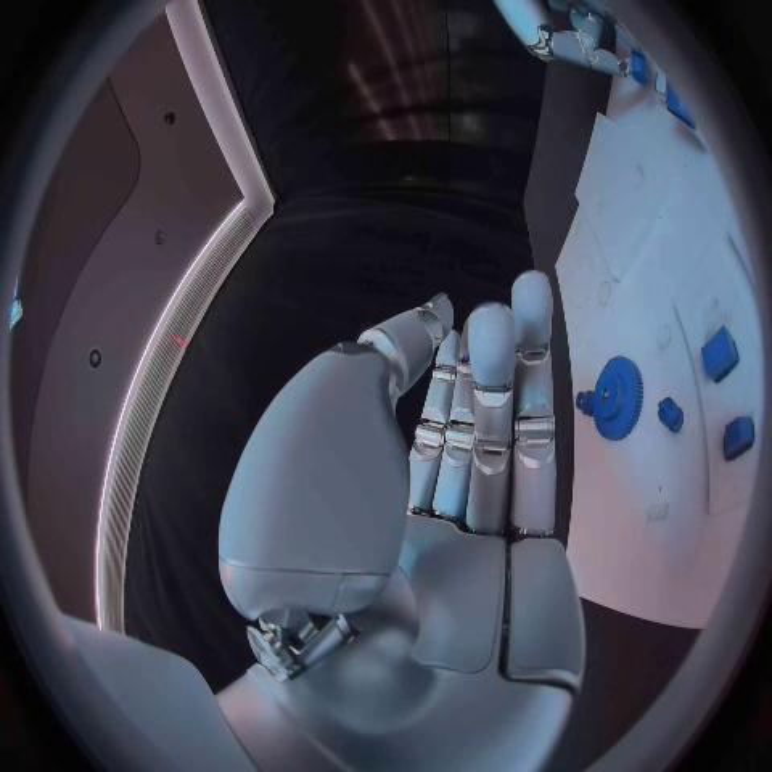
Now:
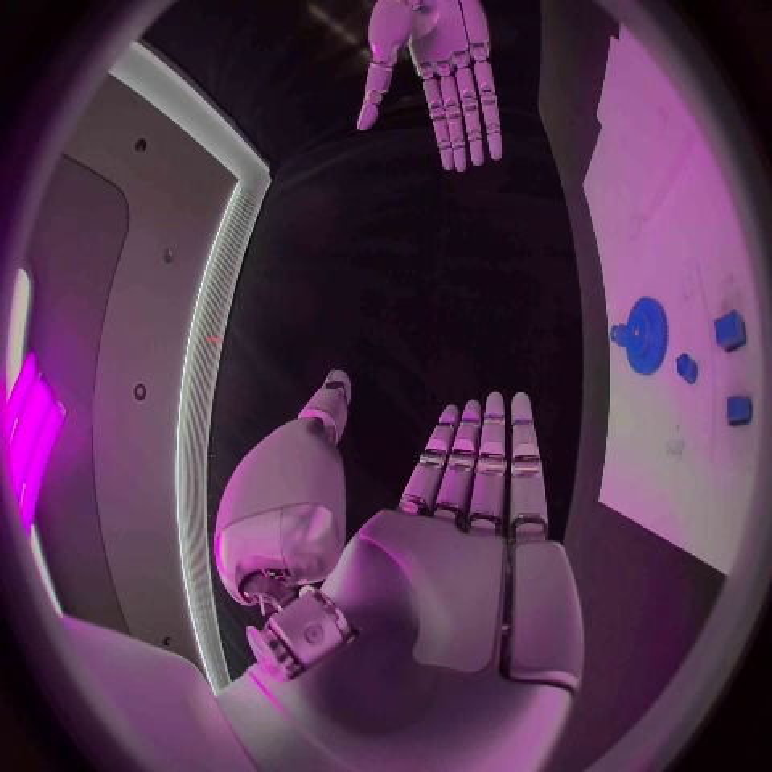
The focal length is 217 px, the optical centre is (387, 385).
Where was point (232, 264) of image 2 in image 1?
[216, 276]
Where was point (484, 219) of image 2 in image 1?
[460, 300]
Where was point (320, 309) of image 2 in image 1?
[286, 348]
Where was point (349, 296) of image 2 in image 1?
[317, 343]
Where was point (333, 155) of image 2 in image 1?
[334, 208]
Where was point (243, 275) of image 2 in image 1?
[223, 291]
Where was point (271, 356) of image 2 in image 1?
[228, 378]
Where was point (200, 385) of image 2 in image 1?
[154, 381]
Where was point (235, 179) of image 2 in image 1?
[241, 196]
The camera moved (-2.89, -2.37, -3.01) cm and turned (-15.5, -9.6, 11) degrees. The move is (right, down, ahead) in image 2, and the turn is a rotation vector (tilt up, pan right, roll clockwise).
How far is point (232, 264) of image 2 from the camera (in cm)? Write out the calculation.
In image 1: (216, 276)
Lens distortion: too large to triangulate
Depth by eye ≈ 112.9 cm
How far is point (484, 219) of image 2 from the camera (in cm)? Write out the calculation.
In image 1: (460, 300)
Lens distortion: too large to triangulate
Depth by eye ≈ 59.4 cm
